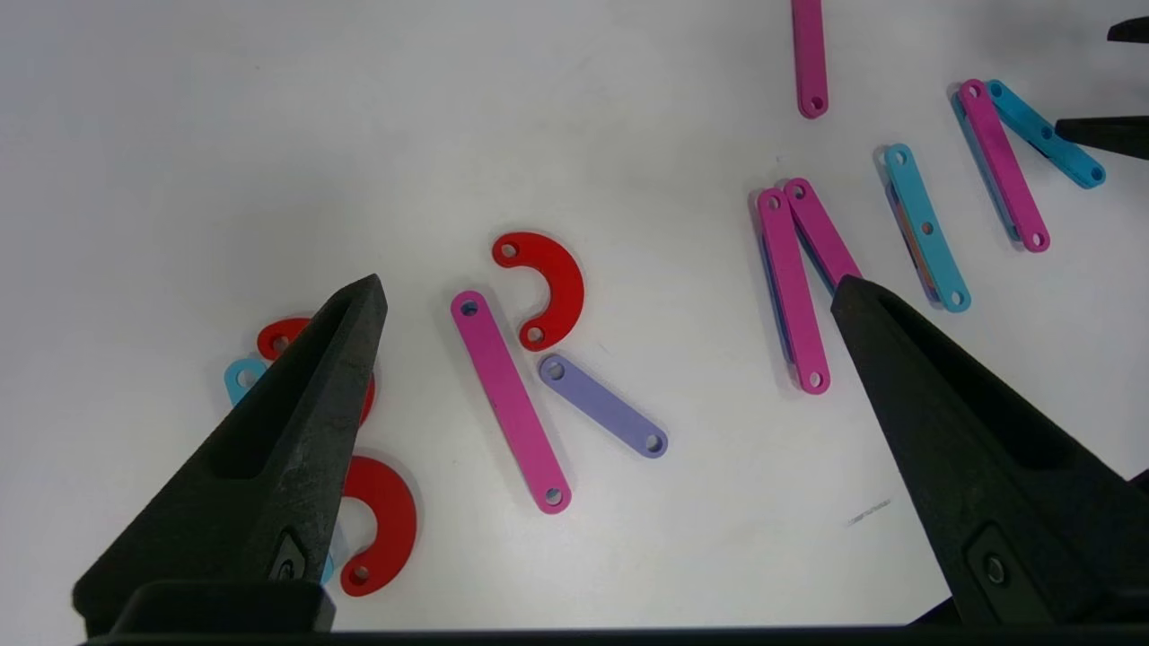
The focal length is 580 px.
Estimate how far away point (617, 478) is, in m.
0.333
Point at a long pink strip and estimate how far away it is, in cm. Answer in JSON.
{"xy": [784, 254], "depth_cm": 35.8}
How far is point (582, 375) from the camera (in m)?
0.330
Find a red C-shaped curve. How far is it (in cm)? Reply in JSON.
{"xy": [372, 483], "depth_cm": 30.2}
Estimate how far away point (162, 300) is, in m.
0.297
